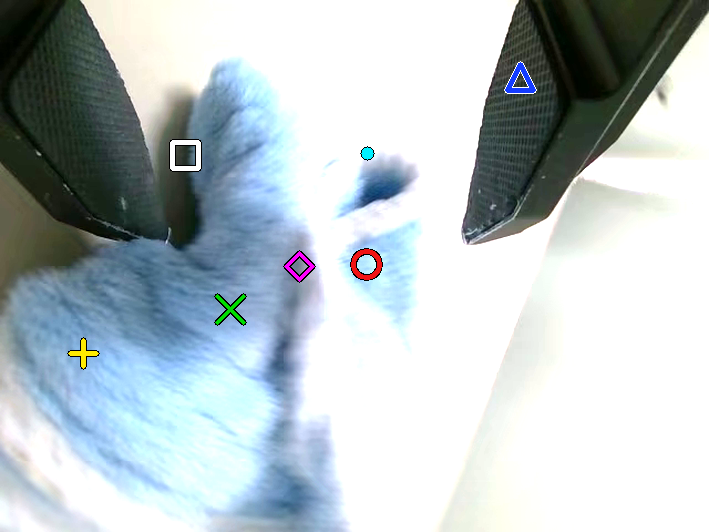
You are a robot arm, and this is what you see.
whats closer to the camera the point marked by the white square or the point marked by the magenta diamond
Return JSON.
{"estimate": "point marked by the magenta diamond"}
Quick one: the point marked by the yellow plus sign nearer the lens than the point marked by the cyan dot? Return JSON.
{"estimate": true}
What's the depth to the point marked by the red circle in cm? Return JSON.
{"estimate_cm": 12.3}
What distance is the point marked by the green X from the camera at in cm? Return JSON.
{"estimate_cm": 8.5}
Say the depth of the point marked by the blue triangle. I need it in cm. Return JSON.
{"estimate_cm": 6.9}
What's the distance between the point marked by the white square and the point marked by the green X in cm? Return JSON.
{"estimate_cm": 5.2}
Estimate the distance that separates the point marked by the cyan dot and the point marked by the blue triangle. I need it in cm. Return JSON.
{"estimate_cm": 6.2}
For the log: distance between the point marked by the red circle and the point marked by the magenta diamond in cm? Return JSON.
{"estimate_cm": 3.4}
